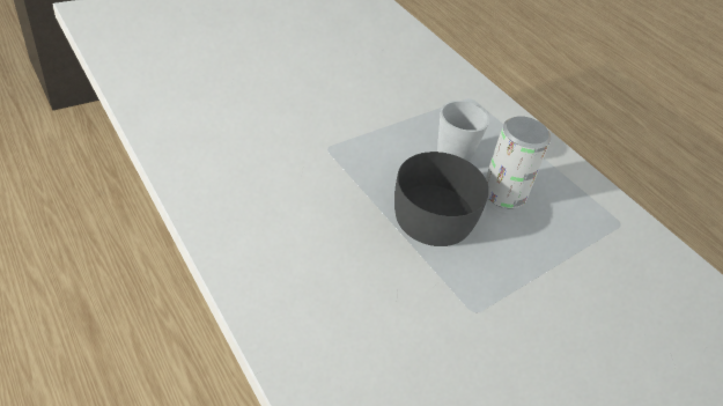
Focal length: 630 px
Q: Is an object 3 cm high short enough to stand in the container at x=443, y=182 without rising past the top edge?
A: Yes.
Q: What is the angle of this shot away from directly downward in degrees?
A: 44
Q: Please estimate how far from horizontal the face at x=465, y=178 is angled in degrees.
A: 86
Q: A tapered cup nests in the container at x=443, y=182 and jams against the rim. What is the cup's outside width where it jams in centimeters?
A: 12
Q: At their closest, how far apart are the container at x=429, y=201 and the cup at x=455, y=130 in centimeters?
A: 3
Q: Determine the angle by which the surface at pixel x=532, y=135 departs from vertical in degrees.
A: 90
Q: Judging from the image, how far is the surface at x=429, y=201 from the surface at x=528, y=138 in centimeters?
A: 16
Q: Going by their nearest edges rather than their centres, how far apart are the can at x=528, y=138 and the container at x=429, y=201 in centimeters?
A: 3
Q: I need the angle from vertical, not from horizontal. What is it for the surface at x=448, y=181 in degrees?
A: 10
